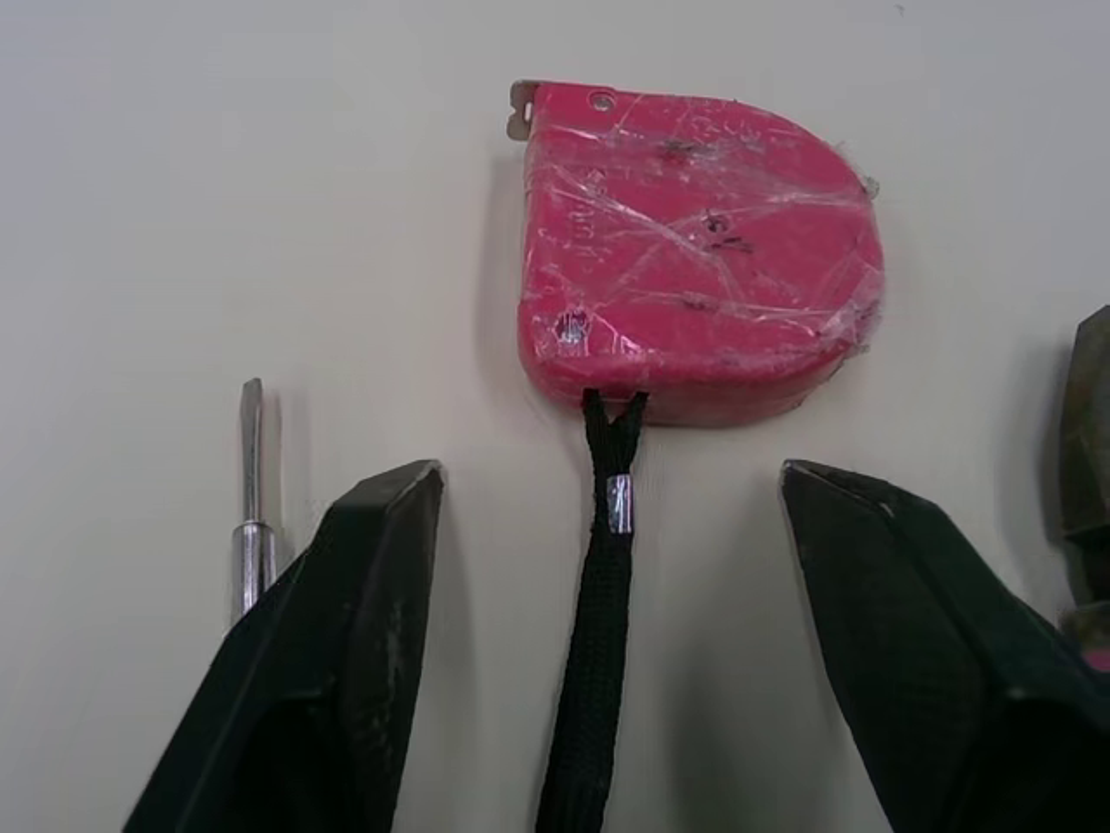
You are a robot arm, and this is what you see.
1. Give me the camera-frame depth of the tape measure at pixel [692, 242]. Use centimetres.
10.4 cm
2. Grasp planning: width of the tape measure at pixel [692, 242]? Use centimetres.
5.5 cm
